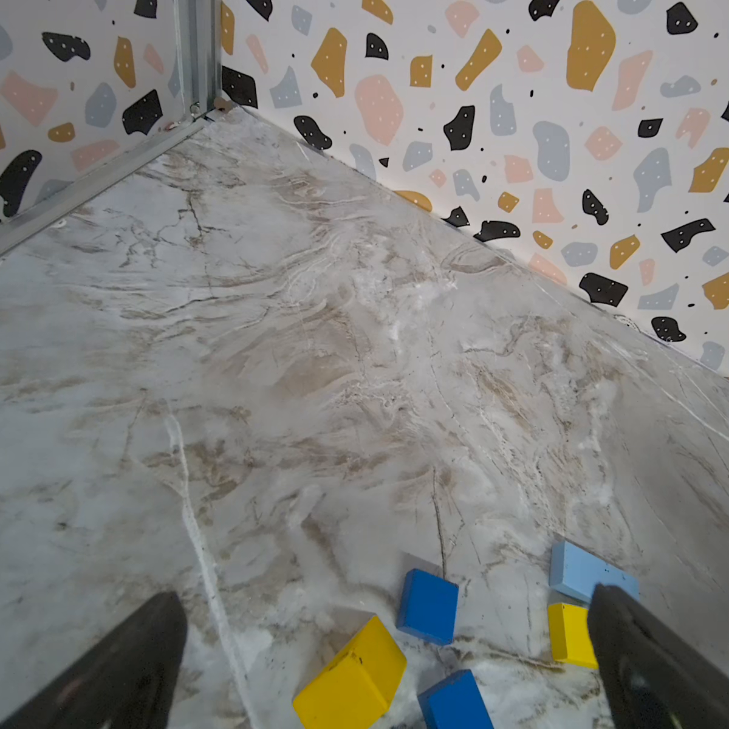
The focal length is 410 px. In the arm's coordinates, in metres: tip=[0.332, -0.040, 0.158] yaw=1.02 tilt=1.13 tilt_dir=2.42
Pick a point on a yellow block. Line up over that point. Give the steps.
Yellow block: pixel (350, 678)
Where the gripper would land: (288, 672)
Error right in the image ≈ 0.027 m
Error up in the image ≈ -0.003 m
Image right, in the arm's axes = (cos(yaw), sin(yaw)) = (cos(1.02), sin(1.02)) = (0.523, 0.852)
Image up, in the arm's axes = (-sin(yaw), cos(yaw)) = (-0.852, 0.523)
Move = error right · image right + error up · image up = 0.027 · (0.523, 0.852) + (-0.003) · (-0.852, 0.523) = (0.017, 0.021) m
Goal = tip + move = (0.332, -0.040) + (0.017, 0.021) = (0.349, -0.019) m
Distance to move = √(0.017² + 0.021²) = 0.027 m
Lined up before moving (within 0.02 m)? 0.027 ≥ 0.02, so no
